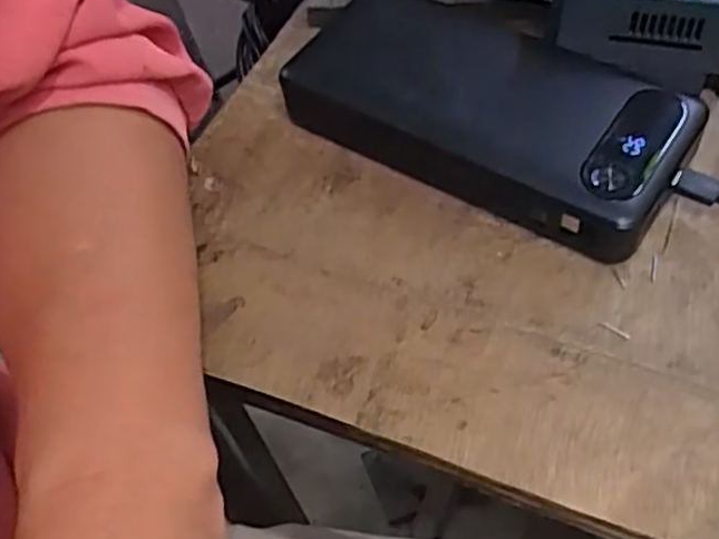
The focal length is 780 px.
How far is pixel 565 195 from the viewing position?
261 mm

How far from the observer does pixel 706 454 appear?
0.23 m

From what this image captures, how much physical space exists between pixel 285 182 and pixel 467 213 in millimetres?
72

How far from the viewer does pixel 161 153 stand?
0.28m

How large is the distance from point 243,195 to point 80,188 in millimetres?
72

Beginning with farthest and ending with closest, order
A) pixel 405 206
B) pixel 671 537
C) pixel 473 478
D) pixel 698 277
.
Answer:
1. pixel 405 206
2. pixel 698 277
3. pixel 473 478
4. pixel 671 537

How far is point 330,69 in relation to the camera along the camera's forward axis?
0.31 metres

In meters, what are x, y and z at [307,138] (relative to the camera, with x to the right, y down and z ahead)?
(-0.020, -0.052, 0.325)

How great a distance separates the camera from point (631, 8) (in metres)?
0.28

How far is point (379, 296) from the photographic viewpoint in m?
0.28

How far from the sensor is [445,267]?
0.28 metres

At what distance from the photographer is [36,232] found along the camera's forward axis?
244mm

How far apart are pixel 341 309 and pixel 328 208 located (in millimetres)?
45

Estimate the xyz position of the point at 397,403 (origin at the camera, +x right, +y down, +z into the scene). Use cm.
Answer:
(1.3, 4.4, 25.1)

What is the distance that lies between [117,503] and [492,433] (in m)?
0.11

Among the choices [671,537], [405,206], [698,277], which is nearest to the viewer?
[671,537]

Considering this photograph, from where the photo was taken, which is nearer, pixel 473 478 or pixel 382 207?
pixel 473 478

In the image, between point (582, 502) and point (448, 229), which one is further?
point (448, 229)

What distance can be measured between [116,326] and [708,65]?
0.777ft

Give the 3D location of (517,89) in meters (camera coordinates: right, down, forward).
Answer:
(0.060, -0.067, 0.292)

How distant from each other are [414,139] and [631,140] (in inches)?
3.05

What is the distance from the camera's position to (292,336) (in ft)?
0.89
